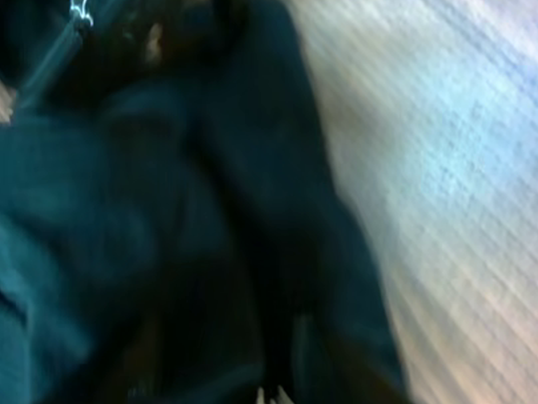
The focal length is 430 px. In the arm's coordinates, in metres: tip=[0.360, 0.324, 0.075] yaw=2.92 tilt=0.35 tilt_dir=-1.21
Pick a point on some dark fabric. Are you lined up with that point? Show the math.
Dark fabric: pixel (105, 242)
Going straight down, the gripper lands at: (260, 249)
Error right in the picture ≈ -0.027 m
Error up in the picture ≈ 0.019 m
Picture right, in the arm's axes = (cos(yaw), sin(yaw)) = (cos(2.92), sin(2.92)) = (-0.976, 0.220)
Picture up, in the arm's axes = (-sin(yaw), cos(yaw)) = (-0.220, -0.976)
Move = error right × picture right + error up × picture up = -0.027 × (-0.976, 0.220) + 0.019 × (-0.220, -0.976) = (0.022, -0.024) m
New position = tip + move = (0.360, 0.324) + (0.022, -0.024) = (0.382, 0.300) m
Length of the move = √(0.022² + (-0.024)²) = 0.033 m
Lined up (within 0.02 m)? 0.033 ≥ 0.02, so no
